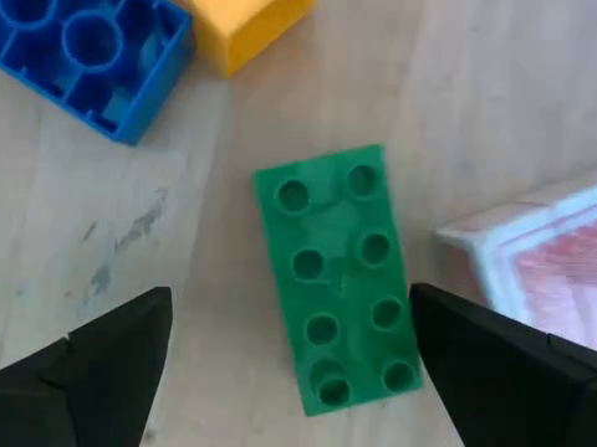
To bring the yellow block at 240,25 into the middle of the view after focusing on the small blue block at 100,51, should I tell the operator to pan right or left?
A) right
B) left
A) right
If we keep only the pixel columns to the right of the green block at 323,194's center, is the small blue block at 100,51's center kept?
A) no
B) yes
A) no
